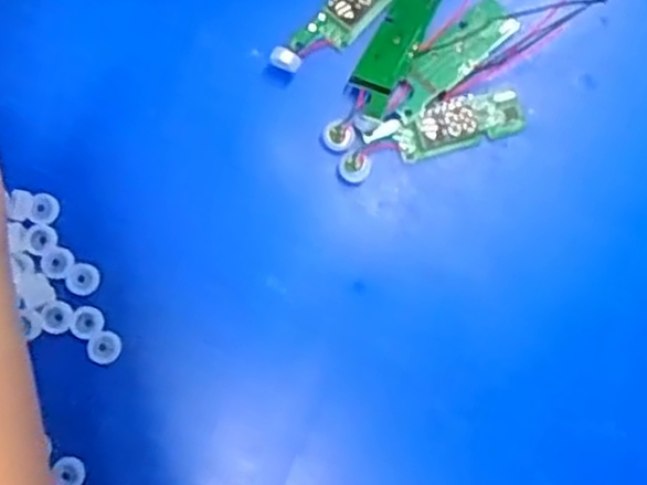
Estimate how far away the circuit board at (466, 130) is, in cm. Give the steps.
Edges: (392, 140), (521, 105)
Actual size ~ 3.5 cm
Size in pixels = sqrt((521 - 392)**2 + (140 - 105)**2) = 134 px
Focal length ~ 840 px
Depth = focal length * actual size / size in pixels = 840 * 3.5 / 134 = 21.9 cm
